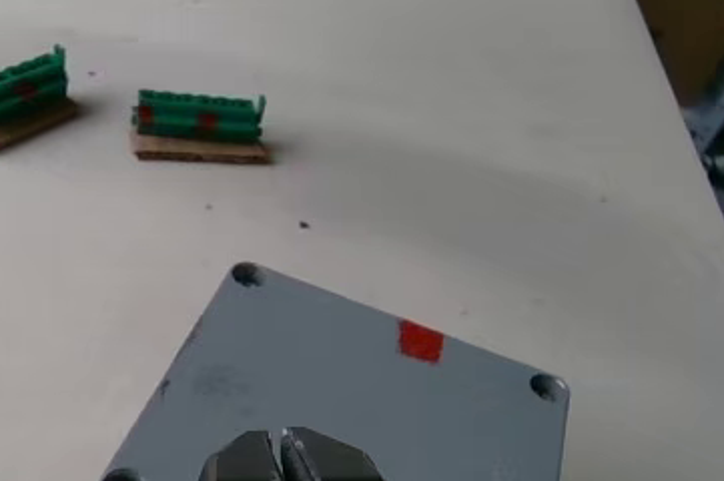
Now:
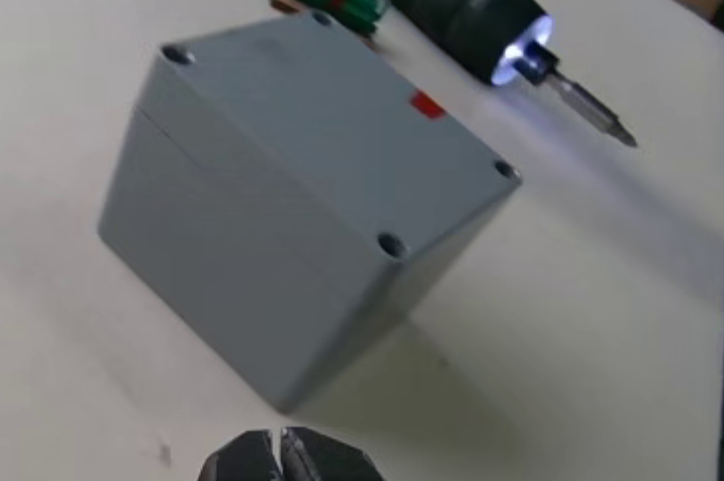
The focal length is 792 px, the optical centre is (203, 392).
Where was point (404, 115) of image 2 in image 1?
[404, 377]
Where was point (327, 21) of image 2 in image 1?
[255, 270]
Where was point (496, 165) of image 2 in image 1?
[532, 384]
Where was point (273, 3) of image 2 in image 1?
[140, 155]
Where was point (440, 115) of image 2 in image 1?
[439, 350]
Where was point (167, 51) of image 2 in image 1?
out of view
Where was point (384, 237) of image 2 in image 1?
out of view
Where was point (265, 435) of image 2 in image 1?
on the gripper
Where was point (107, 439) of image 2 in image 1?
out of view
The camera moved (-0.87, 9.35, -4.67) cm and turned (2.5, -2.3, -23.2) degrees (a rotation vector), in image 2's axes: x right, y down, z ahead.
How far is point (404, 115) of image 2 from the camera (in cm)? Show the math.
Same point in image 1: (404, 377)
Lens distortion: small
Without the rotation = (404, 377) rotated by (-2.5, 2.3, 23.2) degrees = (420, 499)
Parallax in y = 499 - 115 = 384 px
Pixels from centre = 499 - 392 = 107 px
Depth = (focal length * move down - pixels from centre * move ahead) / parallax = (792 * 9.35 - 107 * (-4.67)) / 384 = (7405.2 - (-499.69)) / 384 = 7904.89 / 384 = 20.6 cm
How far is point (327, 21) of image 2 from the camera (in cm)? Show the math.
Same point in image 1: (255, 270)
Lens distortion: small
Without the rotation = (255, 270) rotated by (-2.5, 2.3, 23.2) degrees = (323, 340)
Parallax in y = 340 - 21 = 319 px
Pixels from centre = 340 - 392 = -52 px
Depth = (focal length * move down - pixels from centre * move ahead) / parallax = (792 * 9.35 - (-52) * (-4.67)) / 319 = (7405.2 - 242.84) / 319 = 7162.36 / 319 = 22.5 cm
